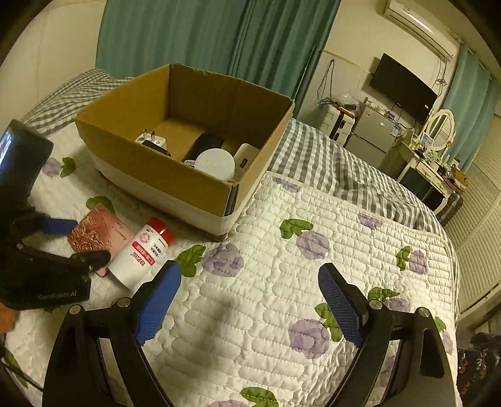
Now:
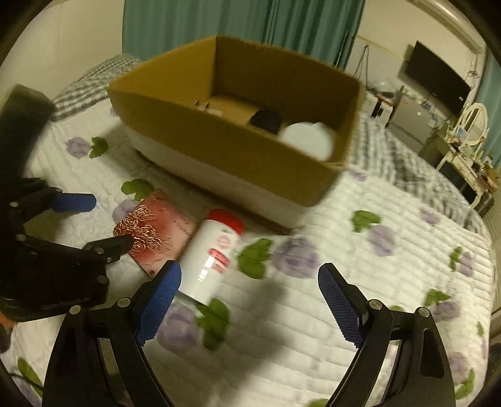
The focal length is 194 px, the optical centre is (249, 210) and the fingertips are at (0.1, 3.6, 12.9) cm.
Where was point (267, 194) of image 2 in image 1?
[191, 208]
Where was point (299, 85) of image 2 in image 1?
[240, 107]
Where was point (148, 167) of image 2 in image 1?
[108, 185]
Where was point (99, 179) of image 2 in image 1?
[68, 196]
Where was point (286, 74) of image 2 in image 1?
[228, 98]
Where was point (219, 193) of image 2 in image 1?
[159, 207]
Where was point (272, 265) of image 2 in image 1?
[201, 266]
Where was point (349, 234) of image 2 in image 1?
[279, 240]
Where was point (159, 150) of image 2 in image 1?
[114, 172]
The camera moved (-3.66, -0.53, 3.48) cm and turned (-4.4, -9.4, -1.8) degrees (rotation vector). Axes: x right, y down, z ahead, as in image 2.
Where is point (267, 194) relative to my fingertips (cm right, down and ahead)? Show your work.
Same point in image 1: (191, 208)
Lens distortion: too large to triangulate
Depth by eye ≈ 13.8 cm
Right of the camera = (x − centre x) × depth / focal length = (267 − 249) × 13.8 / 194 = 1.3 cm
Down from the camera = (y − centre y) × depth / focal length = (194 − 210) × 13.8 / 194 = -1.1 cm
Offset = (right, down, depth) − fingertips = (1.3, -1.1, 13.8) − (0.1, 3.6, 12.9) = (1.2, -4.7, 0.9) cm
Would the fingertips close on that exact spot? no
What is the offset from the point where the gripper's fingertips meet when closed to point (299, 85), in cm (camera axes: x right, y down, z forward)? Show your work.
Same point in image 1: (240, 107)
Lens distortion: too large to triangulate
Depth by eye ≈ 21.9 cm
Right of the camera ≈ 6.9 cm
Down from the camera ≈ -17.2 cm
Offset = (right, down, depth) − fingertips = (6.9, -17.2, 21.9) − (0.1, 3.6, 12.9) = (6.8, -20.8, 9.0) cm
Would the fingertips close on that exact spot? no
